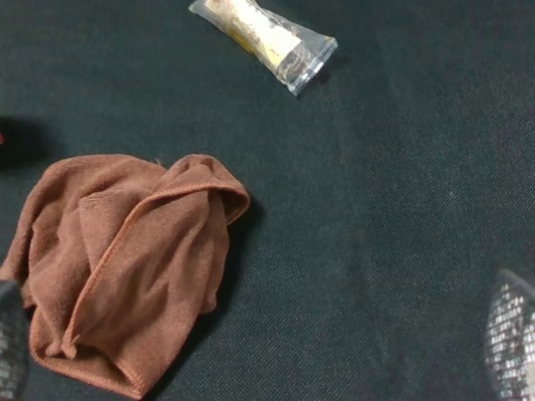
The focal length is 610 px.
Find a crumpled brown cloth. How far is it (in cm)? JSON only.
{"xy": [125, 261], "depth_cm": 35.7}
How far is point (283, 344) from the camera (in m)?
0.396
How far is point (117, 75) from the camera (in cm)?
51.3
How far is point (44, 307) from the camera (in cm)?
36.3
